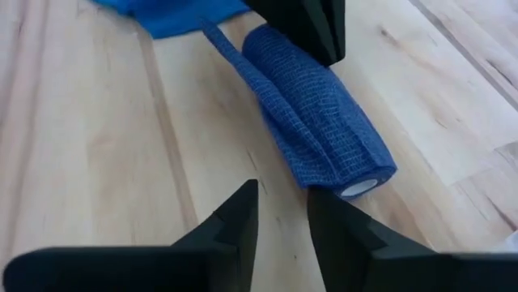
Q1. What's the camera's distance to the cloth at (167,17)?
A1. It's roughly 17.8cm from the lens.

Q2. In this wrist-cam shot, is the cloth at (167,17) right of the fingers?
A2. no

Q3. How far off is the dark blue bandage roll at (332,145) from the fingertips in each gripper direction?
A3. 1.8cm to the right, 1.9cm up and 0.4cm forward, relative to the hand.

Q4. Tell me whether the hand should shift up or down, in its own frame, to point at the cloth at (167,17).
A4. In the end effector's frame, the vertical direction toward the cloth at (167,17) is up.

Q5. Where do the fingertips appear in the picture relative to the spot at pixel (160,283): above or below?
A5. In the picture, the fingertips are above the spot at pixel (160,283).

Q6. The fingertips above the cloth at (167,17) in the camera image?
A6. No.

